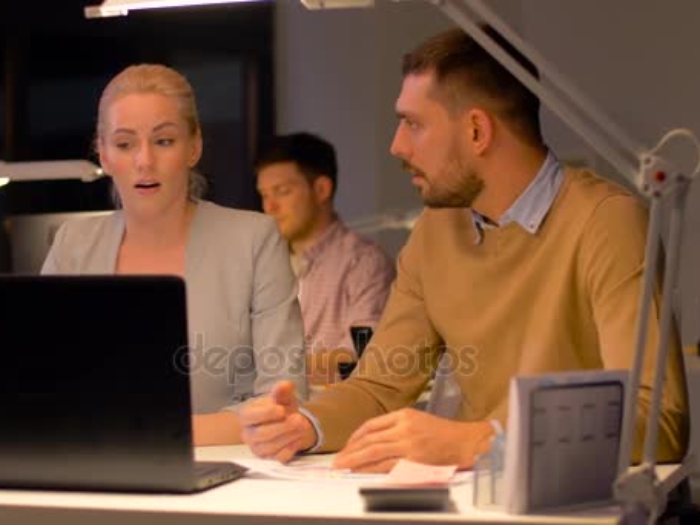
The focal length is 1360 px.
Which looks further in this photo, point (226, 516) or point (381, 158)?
point (381, 158)

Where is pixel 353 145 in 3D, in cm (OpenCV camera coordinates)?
(2, -56, 655)

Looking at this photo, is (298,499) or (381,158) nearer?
(298,499)

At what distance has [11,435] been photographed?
5.83 feet

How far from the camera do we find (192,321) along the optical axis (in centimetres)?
263

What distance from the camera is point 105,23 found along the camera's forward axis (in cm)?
650

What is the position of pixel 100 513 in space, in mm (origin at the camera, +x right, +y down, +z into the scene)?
(-308, 310, 1678)

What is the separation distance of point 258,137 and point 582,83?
5.44 ft

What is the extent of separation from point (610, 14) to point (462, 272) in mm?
3899

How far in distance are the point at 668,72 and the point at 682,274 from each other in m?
0.89

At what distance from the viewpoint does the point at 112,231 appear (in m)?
2.72

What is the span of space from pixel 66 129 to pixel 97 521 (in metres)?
5.01

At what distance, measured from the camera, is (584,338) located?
93.3 inches

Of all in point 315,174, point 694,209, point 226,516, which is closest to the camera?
point 226,516

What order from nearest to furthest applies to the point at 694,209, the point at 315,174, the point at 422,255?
the point at 422,255
the point at 315,174
the point at 694,209

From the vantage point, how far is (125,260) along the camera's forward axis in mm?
2699

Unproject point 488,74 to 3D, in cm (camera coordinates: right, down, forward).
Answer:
(25, -34, 249)

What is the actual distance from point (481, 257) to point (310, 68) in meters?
4.37

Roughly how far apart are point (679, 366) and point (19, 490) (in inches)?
41.5

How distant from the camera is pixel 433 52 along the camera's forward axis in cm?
250

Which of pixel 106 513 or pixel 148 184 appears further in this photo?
pixel 148 184

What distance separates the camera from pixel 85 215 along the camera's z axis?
2.99 meters

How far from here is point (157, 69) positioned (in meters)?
2.71
